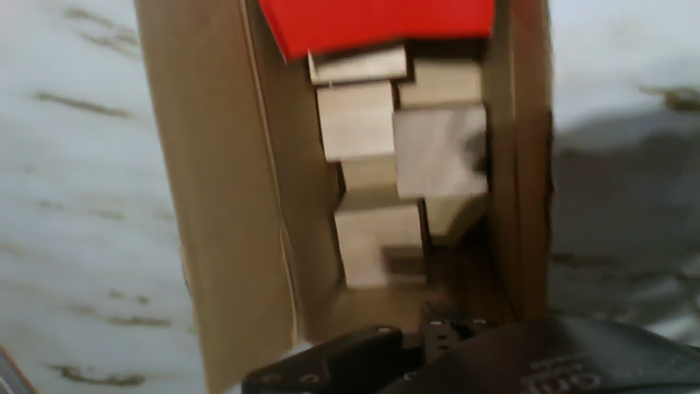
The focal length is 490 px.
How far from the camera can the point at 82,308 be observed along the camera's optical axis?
0.475 metres

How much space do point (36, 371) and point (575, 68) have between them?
0.576 metres

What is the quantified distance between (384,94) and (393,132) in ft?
0.088

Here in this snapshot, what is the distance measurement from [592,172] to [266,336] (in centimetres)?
26.4

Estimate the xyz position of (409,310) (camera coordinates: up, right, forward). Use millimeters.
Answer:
(-71, 34, 317)

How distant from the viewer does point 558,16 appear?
0.343m

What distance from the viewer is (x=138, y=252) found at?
0.448m

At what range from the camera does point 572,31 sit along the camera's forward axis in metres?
0.344

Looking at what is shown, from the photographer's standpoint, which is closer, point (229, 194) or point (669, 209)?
point (229, 194)

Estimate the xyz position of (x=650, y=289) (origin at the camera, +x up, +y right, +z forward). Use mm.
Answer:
(-71, 229, 389)

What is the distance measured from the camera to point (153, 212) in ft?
1.422

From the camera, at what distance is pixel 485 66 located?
326 mm

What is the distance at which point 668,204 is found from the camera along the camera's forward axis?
0.368 meters

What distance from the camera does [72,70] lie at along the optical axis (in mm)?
406

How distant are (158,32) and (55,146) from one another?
11.71 inches

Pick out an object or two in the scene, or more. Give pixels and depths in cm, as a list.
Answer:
- brown walls (219,164): 22.6 cm

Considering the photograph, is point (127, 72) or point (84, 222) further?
point (84, 222)

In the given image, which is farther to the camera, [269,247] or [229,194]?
[269,247]
